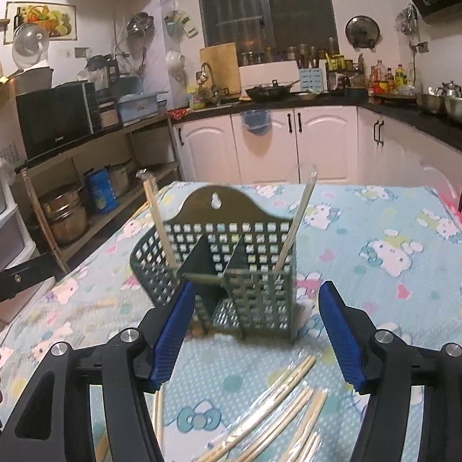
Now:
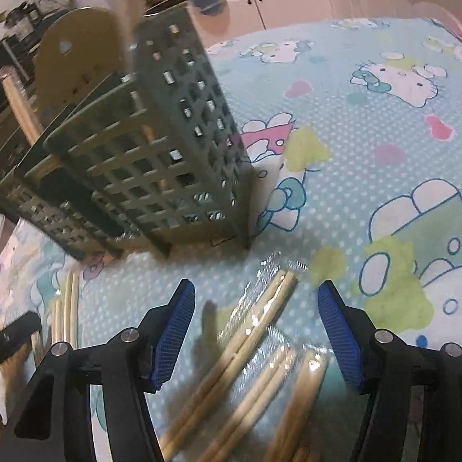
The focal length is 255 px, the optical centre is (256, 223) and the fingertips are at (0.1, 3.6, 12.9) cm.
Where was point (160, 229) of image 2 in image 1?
[248, 326]
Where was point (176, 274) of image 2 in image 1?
[251, 350]
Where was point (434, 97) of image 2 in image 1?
[407, 269]
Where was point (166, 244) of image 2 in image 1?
[245, 333]
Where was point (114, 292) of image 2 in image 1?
[205, 353]
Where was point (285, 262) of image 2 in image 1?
[311, 352]
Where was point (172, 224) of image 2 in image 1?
[257, 325]
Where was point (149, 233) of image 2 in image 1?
[241, 327]
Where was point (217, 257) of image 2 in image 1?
[276, 345]
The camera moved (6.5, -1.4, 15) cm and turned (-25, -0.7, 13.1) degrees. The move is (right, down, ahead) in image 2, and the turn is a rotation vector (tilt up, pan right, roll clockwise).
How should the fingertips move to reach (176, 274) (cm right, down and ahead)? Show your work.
Same point in image 1: (251, 350)
Lens distortion: too large to triangulate
Depth ≈ 14.8 cm
Right of the camera ≈ -4.9 cm
Down from the camera ≈ 3.1 cm
Offset = (right, down, depth) − fingertips = (-4.9, 3.1, 14.8) − (0.1, 3.6, 12.9) = (-5.0, -0.5, 1.9) cm
Between the fingers? no
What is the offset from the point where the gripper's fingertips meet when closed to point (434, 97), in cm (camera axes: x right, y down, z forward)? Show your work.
Same point in image 1: (407, 269)
Lens distortion: too large to triangulate
Depth ≈ 16.7 cm
Right of the camera ≈ 16.0 cm
Down from the camera ≈ -11.3 cm
Offset = (right, down, depth) − fingertips = (16.0, -11.3, 16.7) − (0.1, 3.6, 12.9) = (15.9, -14.9, 3.8) cm
Between the fingers? no
